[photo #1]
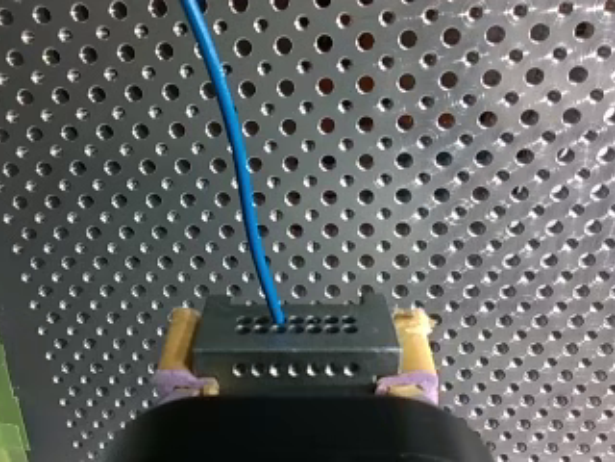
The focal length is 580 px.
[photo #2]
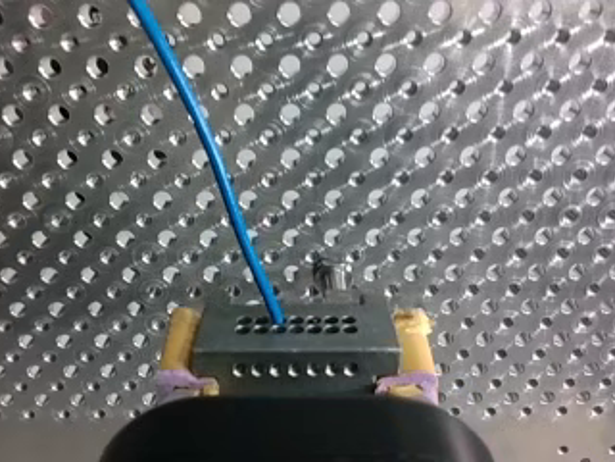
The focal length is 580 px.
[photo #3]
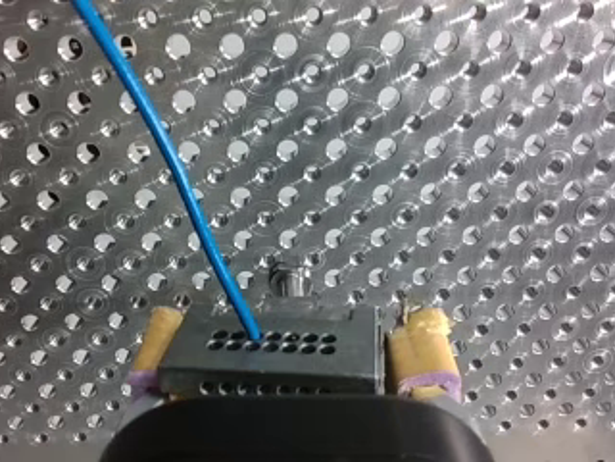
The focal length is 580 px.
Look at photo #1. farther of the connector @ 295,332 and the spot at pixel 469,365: the spot at pixel 469,365
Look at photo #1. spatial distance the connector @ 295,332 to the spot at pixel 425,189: 218 millimetres
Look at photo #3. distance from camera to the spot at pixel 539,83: 217 millimetres
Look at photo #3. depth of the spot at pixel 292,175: 229 millimetres
